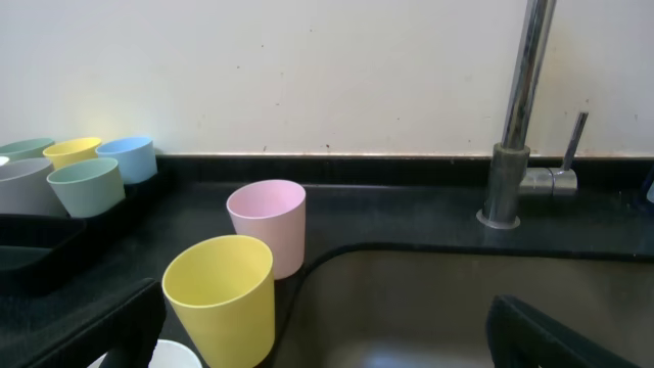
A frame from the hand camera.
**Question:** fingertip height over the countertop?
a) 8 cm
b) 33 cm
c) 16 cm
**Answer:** c

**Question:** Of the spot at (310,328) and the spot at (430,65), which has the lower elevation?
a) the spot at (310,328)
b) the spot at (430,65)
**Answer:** a

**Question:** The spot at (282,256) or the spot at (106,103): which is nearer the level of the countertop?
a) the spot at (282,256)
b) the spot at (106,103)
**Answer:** a

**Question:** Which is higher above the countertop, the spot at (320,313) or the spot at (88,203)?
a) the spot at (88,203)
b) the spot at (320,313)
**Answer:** a

